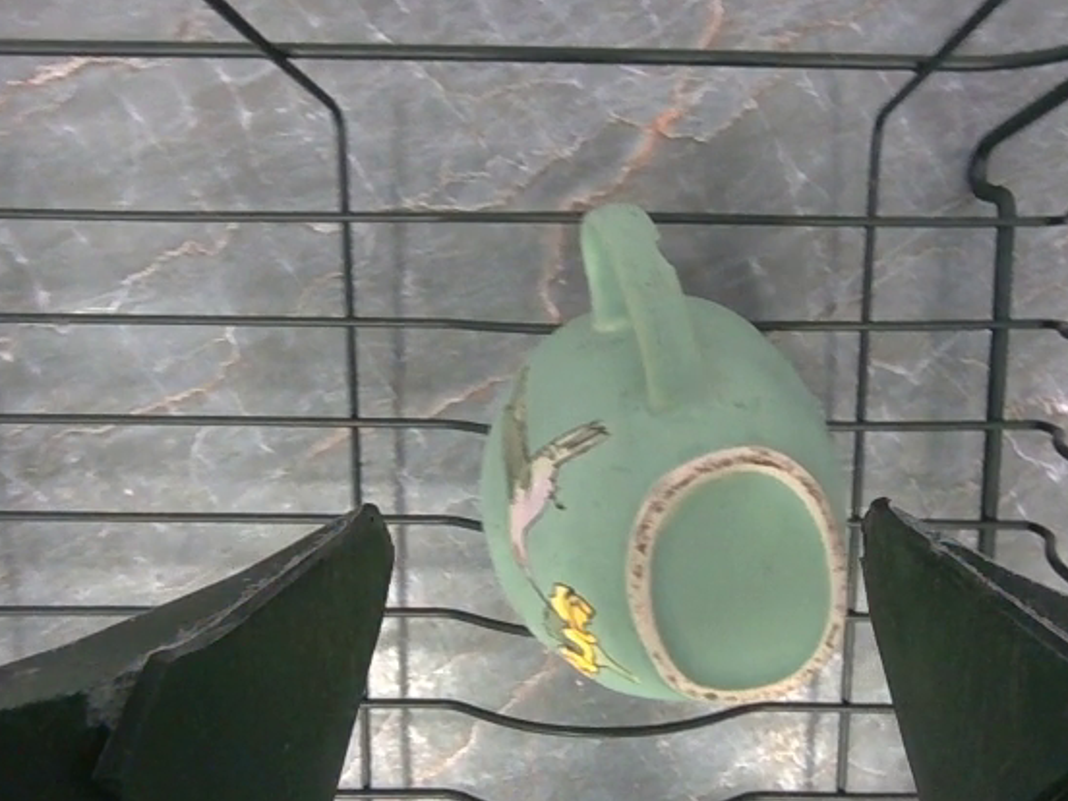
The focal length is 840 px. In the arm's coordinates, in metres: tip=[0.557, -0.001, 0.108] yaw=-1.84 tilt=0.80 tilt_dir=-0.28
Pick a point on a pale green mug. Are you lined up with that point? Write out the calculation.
Pale green mug: at (662, 473)
Where the gripper would land if lowered vertically: (623, 516)
Offset right in the picture: about 0.007 m
Offset up in the picture: about 0.007 m
Picture right, in the arm's axes = (cos(yaw), sin(yaw)) = (cos(-1.84), sin(-1.84)) = (-0.266, -0.964)
Picture up, in the arm's axes = (-sin(yaw), cos(yaw)) = (0.964, -0.266)
Move = offset right * picture right + offset up * picture up = 0.007 * (-0.266, -0.964) + 0.007 * (0.964, -0.266) = (0.005, -0.009) m
New position = tip + move = (0.557, -0.001) + (0.005, -0.009) = (0.562, -0.010) m
Distance to move = sqrt(0.005^2 + (-0.009)^2) = 0.010 m
Lined up (within 0.02 m)? 0.010 < 0.02, so yes
